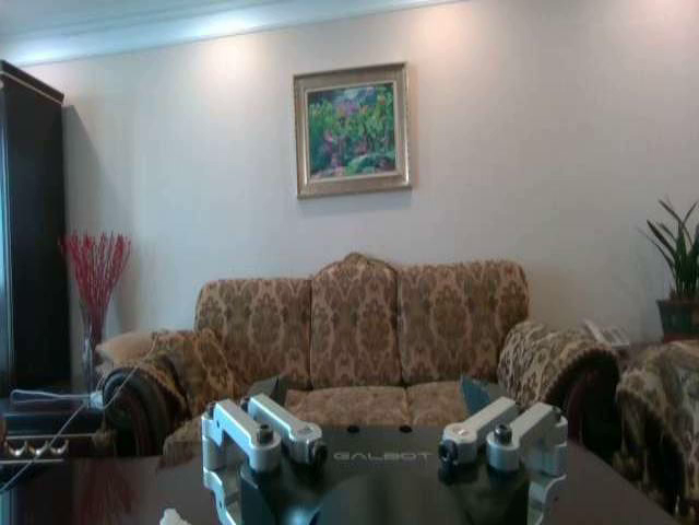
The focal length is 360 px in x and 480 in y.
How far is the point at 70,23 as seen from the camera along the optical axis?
2590mm

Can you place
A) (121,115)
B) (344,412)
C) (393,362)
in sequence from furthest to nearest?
1. (121,115)
2. (393,362)
3. (344,412)

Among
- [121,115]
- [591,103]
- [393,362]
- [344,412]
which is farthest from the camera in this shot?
[121,115]

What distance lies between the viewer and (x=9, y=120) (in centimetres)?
221.7

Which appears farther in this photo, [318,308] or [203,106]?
[203,106]

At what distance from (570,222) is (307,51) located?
1.96 m

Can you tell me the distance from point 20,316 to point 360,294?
2.19m

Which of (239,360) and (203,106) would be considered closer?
(239,360)

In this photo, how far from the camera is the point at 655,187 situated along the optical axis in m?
2.22

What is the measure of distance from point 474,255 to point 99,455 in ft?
7.21

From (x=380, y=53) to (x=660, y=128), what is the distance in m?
1.82

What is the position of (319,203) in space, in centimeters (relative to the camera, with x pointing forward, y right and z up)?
(243.4, -23.4, 32.5)

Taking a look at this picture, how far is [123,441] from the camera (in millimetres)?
1608

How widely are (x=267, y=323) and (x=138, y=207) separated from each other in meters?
1.28

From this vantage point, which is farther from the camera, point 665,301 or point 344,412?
point 665,301

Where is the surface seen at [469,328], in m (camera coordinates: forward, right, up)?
(1.965, 0.644, -0.257)

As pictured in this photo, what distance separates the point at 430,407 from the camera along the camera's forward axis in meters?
1.55

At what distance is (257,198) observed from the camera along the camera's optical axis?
247.3 centimetres

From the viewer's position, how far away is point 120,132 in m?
2.58

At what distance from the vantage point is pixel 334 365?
2029 mm

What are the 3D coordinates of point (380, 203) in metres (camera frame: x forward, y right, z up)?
(2.395, 0.184, 0.319)

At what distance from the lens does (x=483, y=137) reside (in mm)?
2333

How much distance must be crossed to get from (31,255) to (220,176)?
4.182ft
